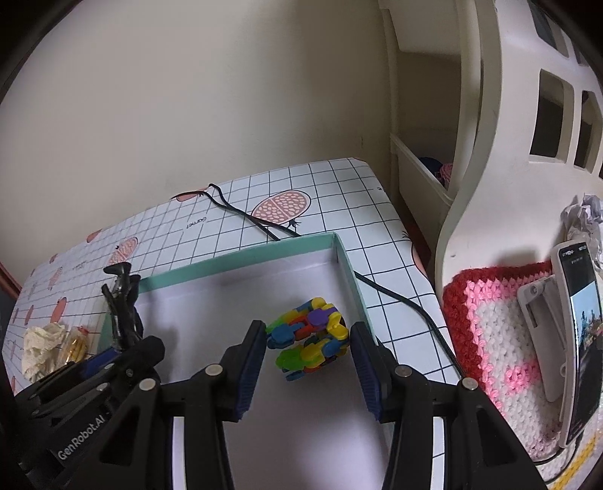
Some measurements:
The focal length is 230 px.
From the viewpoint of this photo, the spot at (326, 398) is twelve centimetres away.
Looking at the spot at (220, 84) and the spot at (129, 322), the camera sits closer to the spot at (129, 322).
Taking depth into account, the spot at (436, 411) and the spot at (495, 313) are thirteen centimetres apart.
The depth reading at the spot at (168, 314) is eighteen centimetres.
